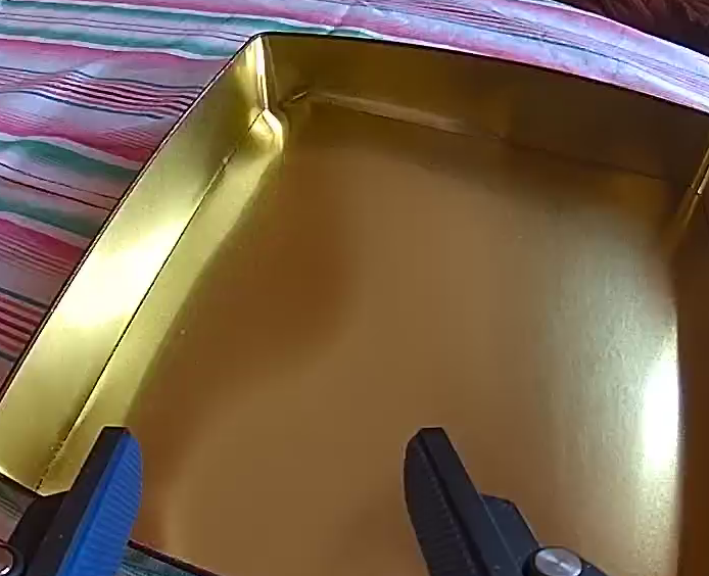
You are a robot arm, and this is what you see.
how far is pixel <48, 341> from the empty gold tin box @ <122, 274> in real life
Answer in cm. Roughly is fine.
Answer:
~5 cm
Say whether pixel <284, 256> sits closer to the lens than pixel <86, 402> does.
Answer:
no
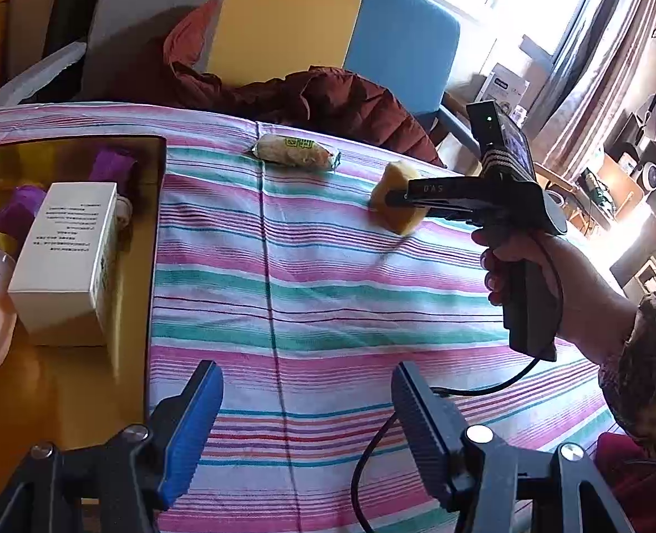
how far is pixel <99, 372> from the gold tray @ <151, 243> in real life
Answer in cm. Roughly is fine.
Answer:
~11 cm
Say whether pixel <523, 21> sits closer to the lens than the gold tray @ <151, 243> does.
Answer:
no
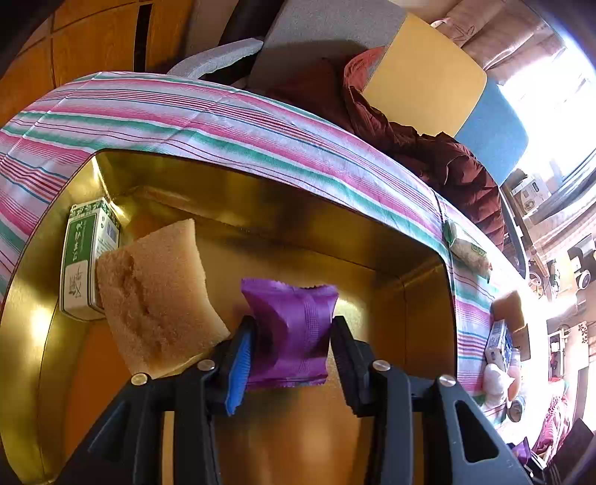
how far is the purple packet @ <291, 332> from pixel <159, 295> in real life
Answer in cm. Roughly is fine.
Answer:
~6 cm
